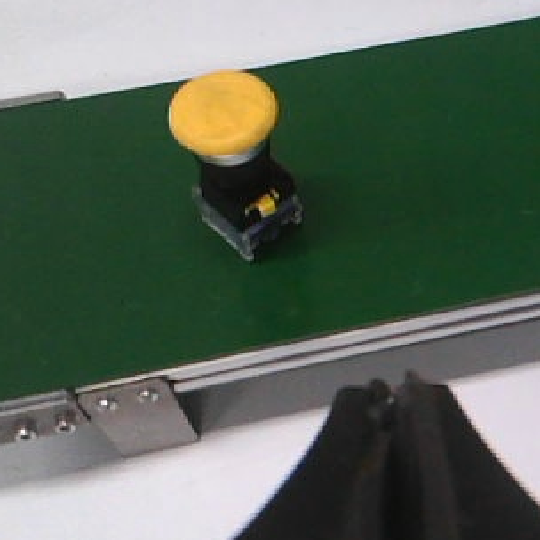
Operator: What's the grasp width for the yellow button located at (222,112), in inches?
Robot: I'd say 1.5in.
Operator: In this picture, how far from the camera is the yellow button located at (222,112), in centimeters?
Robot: Close to 31.1cm.
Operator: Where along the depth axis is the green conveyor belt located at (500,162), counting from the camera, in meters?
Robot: It's roughly 0.385m from the lens.
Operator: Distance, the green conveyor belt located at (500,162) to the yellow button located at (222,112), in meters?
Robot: That's roughly 0.131m.
